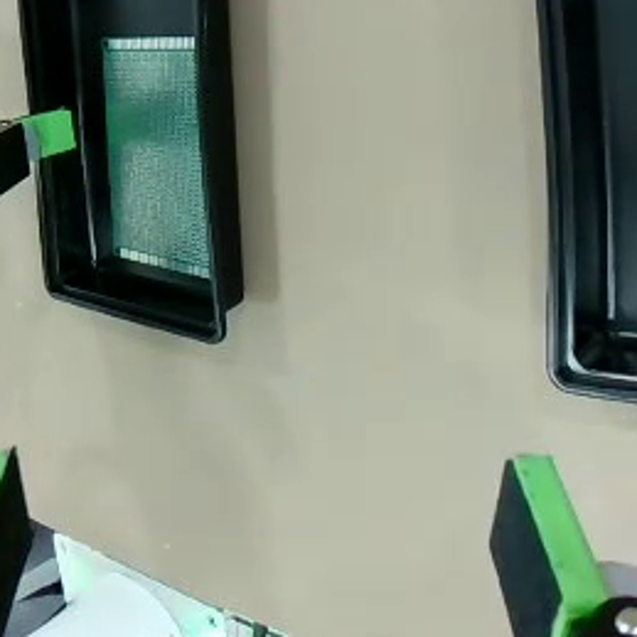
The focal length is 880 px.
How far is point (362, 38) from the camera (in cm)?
35.3
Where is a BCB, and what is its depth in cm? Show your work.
Position in the image: (153, 153)
Edge pixels: (149, 38), (162, 269)
Span in pixels = sqrt((162 - 149)**2 + (269 - 38)**2) = 231 px
Real span ~ 11.9 cm
Distance = focal length * real span / span in pixels = 880 * 11.9 / 231 = 45.3 cm
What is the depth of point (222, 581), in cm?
48.5
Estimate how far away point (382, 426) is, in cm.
38.7
